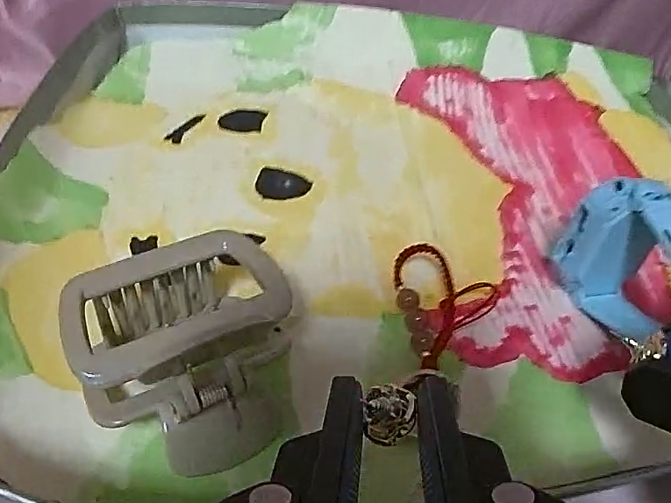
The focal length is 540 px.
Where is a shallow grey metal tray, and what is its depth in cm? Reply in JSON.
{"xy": [64, 86], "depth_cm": 19.8}
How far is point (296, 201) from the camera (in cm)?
20.8
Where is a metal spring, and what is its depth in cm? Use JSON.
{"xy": [208, 398], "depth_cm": 12.1}
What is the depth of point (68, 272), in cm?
15.6
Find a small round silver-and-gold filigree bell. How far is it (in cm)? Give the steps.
Pixel: (389, 416)
Endpoints: (389, 385), (389, 446)
Apparent span = 446 - 385 = 61 px
True span: about 1.6 cm
Depth = focal length * true span / apparent span = 540 * 1.6 / 61 = 14.2 cm
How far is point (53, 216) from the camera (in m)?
0.167
